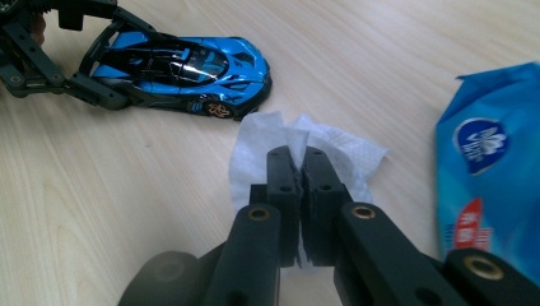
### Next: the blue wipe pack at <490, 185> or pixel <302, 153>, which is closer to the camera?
Pixel <302, 153>.

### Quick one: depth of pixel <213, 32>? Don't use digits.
Twenty-seven centimetres.

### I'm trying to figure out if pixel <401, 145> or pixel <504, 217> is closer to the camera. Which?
Pixel <504, 217>.

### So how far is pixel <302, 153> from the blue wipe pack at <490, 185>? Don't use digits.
Eleven centimetres.

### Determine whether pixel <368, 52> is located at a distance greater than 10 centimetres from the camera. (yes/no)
Yes.

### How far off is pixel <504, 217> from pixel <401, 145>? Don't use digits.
Eight centimetres.

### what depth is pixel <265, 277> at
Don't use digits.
Five centimetres.

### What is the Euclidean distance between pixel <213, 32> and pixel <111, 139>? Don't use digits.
Fourteen centimetres.

